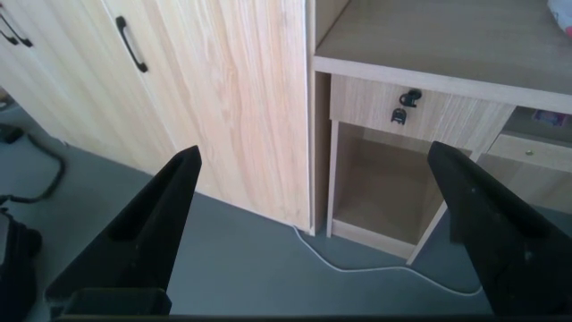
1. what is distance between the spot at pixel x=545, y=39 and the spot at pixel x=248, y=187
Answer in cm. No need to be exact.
70
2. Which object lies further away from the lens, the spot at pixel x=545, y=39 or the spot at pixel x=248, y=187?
spot at pixel x=248, y=187
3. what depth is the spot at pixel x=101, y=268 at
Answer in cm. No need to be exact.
7
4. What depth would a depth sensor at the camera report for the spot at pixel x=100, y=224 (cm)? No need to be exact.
101
